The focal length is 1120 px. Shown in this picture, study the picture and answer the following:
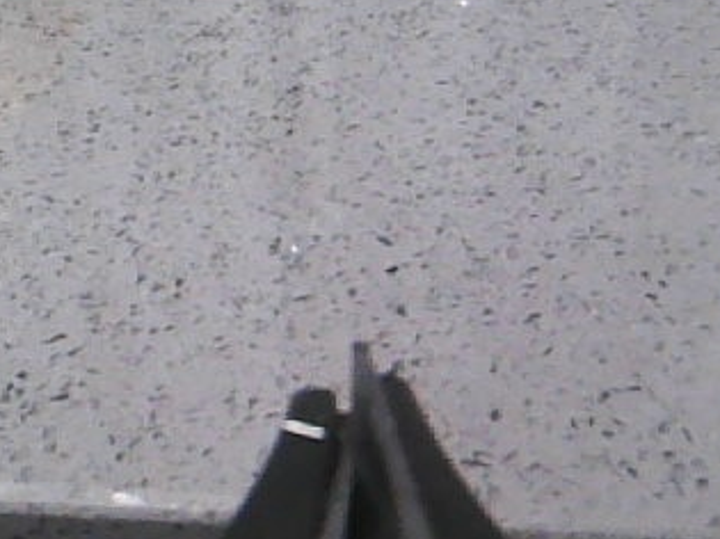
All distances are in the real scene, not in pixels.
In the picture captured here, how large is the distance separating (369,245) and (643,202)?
0.185 ft

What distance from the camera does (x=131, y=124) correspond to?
24.9 centimetres

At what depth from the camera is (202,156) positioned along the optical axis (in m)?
0.240

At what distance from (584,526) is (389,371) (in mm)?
41

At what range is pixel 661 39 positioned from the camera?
0.901 feet

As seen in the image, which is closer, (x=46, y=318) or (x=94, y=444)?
(x=94, y=444)

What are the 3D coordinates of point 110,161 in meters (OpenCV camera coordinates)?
(-0.053, -0.023, 0.239)

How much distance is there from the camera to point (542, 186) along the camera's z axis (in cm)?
23.1

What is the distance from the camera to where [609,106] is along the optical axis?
25.2cm

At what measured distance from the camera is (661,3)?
0.289 meters

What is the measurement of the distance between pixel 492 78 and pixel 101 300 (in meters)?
0.108

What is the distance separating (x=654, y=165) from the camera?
0.772 feet

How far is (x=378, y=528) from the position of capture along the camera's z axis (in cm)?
8.9

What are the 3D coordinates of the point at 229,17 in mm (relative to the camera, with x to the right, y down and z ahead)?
(-34, -66, 287)

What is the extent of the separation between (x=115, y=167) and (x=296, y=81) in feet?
0.164

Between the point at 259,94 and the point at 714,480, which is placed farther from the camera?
the point at 259,94

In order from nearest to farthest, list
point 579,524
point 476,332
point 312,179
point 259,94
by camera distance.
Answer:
point 579,524, point 476,332, point 312,179, point 259,94

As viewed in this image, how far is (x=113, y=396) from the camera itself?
0.189 m

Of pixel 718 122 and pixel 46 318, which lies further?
pixel 718 122

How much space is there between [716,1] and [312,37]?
0.105m

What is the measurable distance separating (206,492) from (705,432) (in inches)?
3.08

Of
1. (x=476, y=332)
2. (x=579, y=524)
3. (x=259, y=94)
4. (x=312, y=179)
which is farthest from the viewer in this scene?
(x=259, y=94)

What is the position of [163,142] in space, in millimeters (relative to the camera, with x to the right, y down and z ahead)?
(-43, -28, 244)
